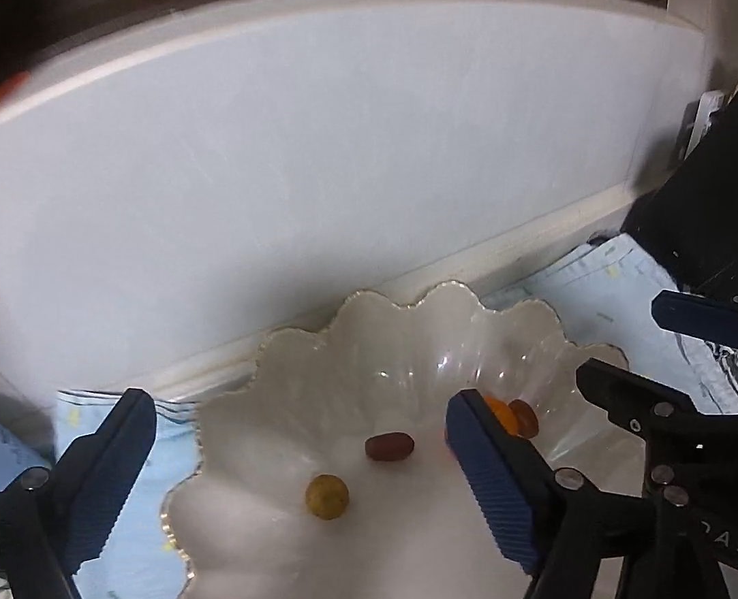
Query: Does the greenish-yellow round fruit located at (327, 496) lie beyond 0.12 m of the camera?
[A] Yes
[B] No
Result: [A]
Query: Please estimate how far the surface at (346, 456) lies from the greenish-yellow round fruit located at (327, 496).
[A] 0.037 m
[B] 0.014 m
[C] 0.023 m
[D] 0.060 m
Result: [A]
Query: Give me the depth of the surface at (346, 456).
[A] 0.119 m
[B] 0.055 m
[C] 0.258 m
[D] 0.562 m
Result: [C]
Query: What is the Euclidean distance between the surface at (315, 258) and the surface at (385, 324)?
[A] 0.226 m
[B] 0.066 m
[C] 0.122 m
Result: [B]
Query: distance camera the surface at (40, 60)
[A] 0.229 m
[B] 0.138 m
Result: [B]
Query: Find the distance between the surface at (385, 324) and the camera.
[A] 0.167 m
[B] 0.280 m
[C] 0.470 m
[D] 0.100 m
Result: [B]
